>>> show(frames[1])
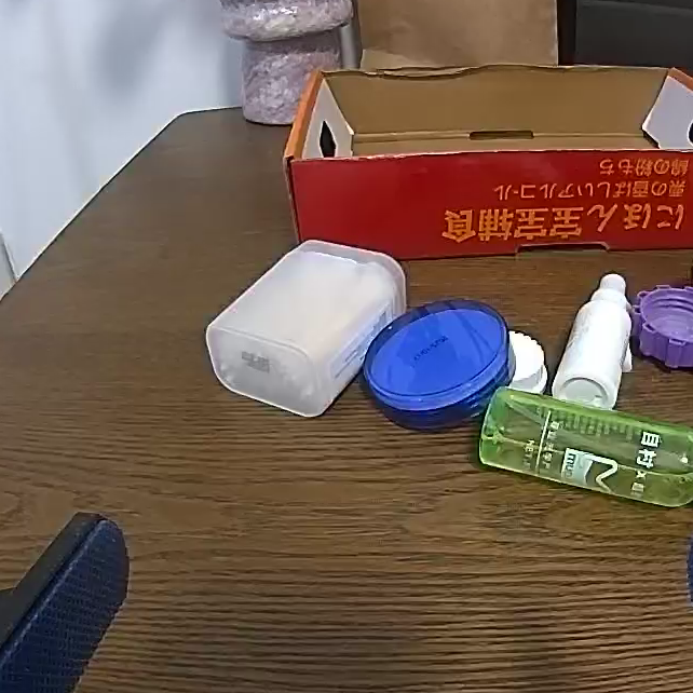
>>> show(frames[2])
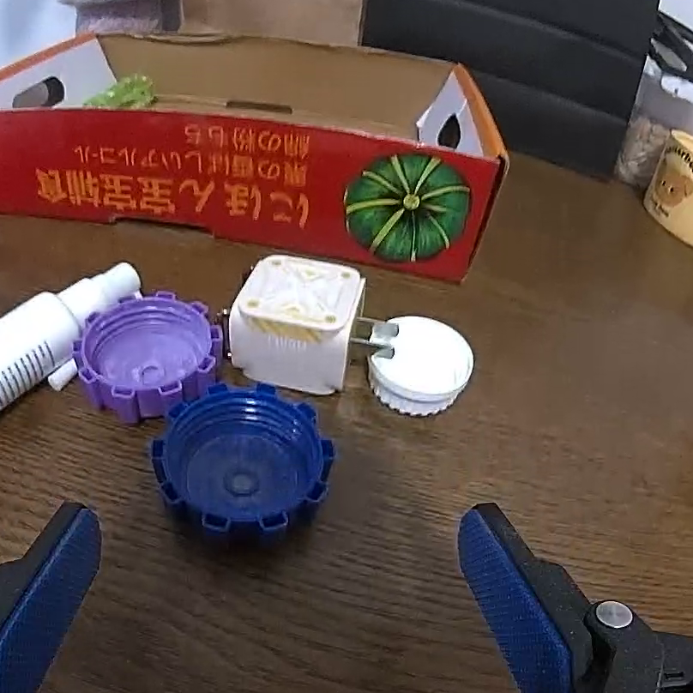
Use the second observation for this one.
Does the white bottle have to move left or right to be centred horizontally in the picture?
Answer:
right
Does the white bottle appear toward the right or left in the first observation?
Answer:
right
